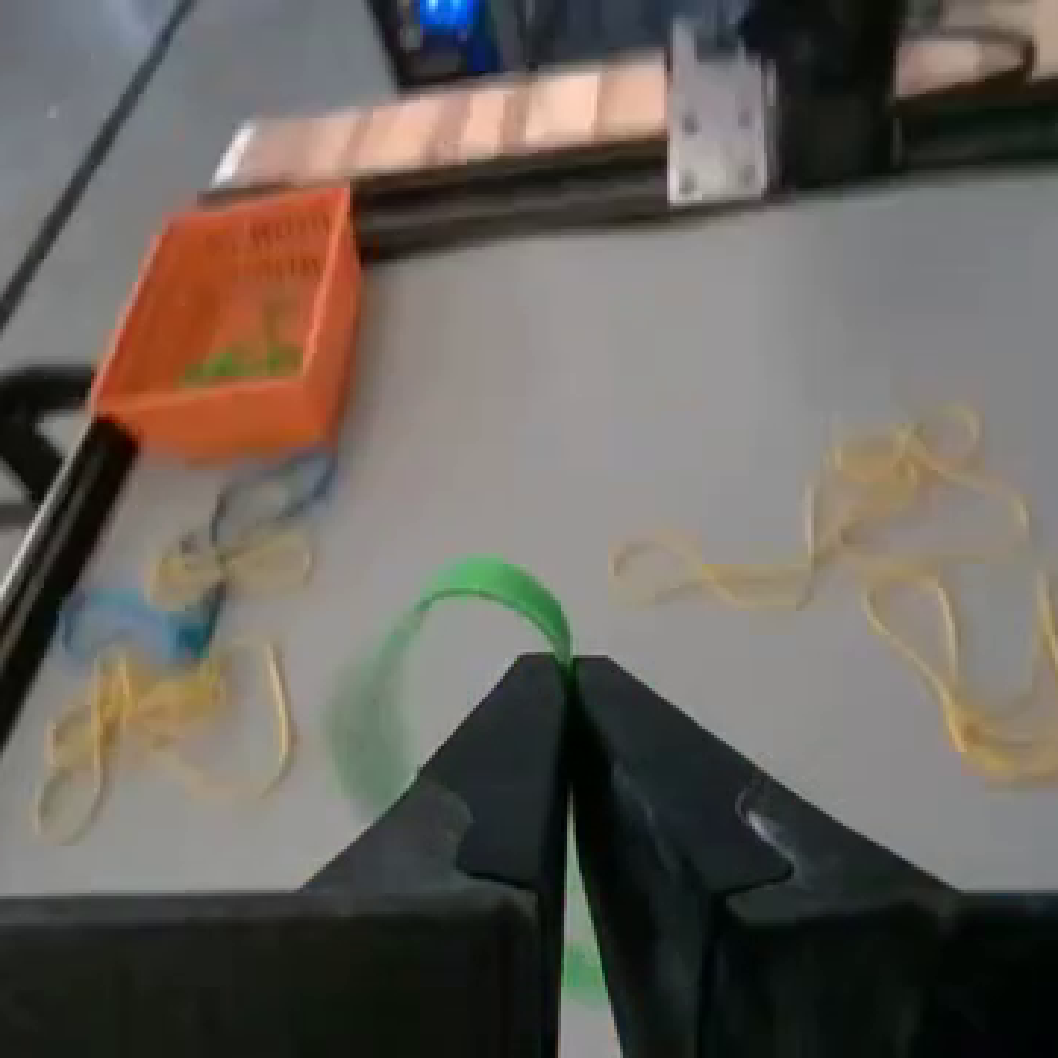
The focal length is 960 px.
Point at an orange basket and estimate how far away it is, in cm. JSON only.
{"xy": [195, 365], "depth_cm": 52.0}
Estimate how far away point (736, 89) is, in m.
0.531
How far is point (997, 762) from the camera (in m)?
0.303
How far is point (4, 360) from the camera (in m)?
2.184
